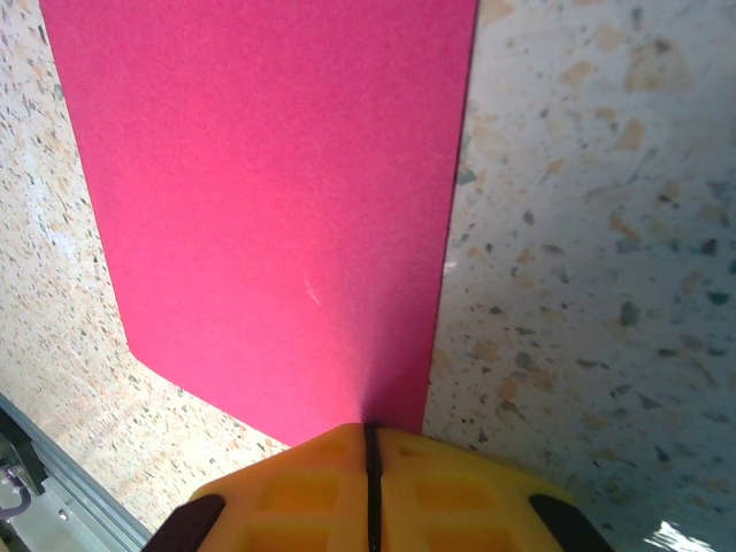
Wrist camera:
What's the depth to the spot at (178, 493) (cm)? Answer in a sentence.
By my estimate, the spot at (178, 493) is 18.4cm from the camera.

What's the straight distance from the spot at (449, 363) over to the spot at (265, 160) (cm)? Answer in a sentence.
The vector from the spot at (449, 363) to the spot at (265, 160) has a length of 4.6cm.

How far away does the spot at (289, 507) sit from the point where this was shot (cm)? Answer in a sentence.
The spot at (289, 507) sits 7.0cm from the camera.

